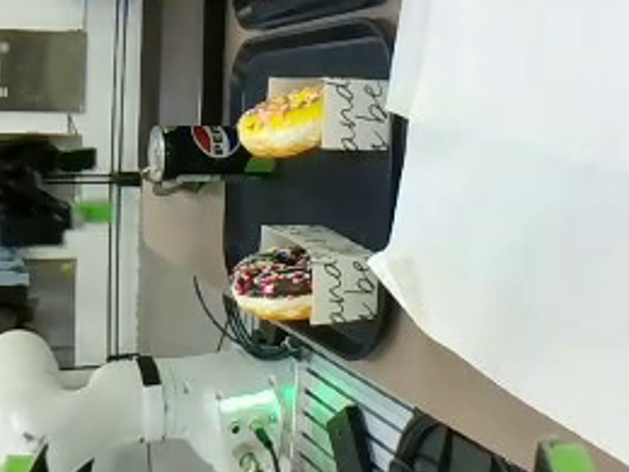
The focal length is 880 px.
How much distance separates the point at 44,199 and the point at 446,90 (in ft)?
1.26

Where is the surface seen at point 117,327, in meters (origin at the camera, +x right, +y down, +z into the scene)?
(-1.076, 0.506, 4.693)

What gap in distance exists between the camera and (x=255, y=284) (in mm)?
645

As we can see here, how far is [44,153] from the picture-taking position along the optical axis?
771 mm

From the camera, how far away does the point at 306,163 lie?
2.531 feet

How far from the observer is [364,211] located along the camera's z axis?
0.68 metres

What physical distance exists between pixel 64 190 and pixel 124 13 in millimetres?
3998

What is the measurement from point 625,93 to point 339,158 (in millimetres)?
335

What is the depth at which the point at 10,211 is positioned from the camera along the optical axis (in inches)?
28.44

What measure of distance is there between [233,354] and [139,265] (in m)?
3.56

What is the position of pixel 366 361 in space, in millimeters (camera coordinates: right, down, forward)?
(41, 98, 677)

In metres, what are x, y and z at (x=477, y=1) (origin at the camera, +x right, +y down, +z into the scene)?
(0.094, -0.133, 0.481)

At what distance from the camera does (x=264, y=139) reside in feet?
2.16

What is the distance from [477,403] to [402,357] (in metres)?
0.09

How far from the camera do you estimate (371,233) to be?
0.67 metres

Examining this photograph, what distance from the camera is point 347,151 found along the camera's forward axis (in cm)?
69.8

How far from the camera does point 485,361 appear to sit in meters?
0.49

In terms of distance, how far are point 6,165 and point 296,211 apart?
0.26 m
